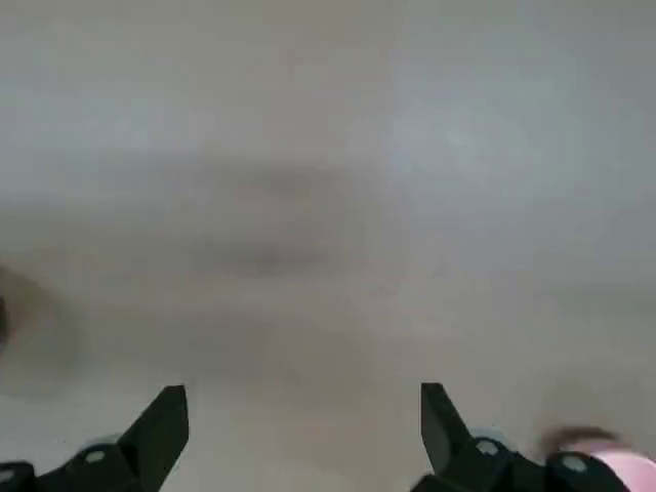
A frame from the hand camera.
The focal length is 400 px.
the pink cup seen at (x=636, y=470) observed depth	46cm.
